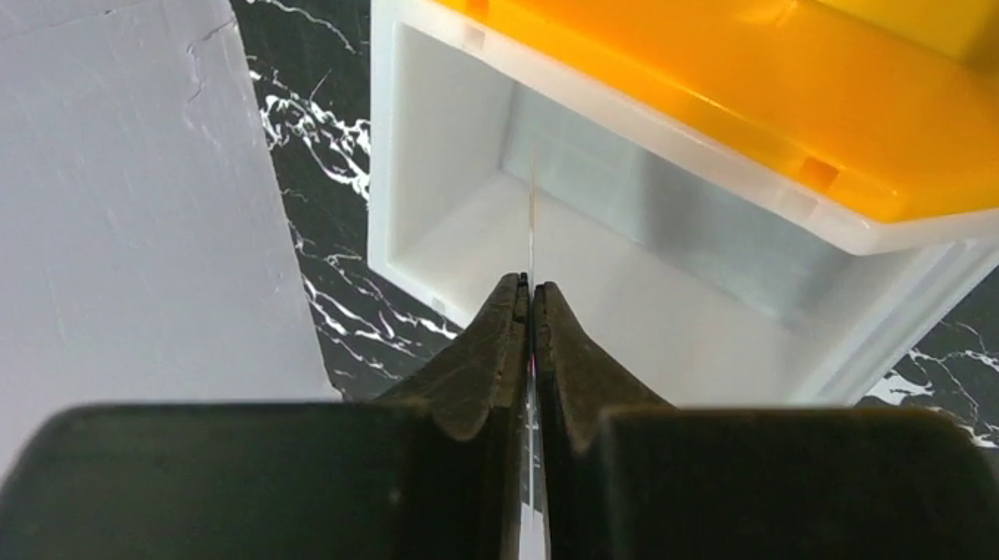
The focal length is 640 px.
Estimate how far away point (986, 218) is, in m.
0.147
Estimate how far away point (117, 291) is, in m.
0.348
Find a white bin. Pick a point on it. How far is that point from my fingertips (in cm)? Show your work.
Where the fingertips would meet: at (530, 288), depth ≈ 14.9 cm
White bin: at (590, 251), depth ≈ 26.3 cm
Forward = object depth − fingertip depth = 26.3 − 14.9 = 11.4 cm
Right of the fingertips ≈ 2.3 cm
Down from the fingertips ≈ -0.2 cm
Straight-line distance = √(forward² + right² + down²) = √(11.4² + 2.3² + (-0.2)²) = 11.6 cm
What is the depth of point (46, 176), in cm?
29.7
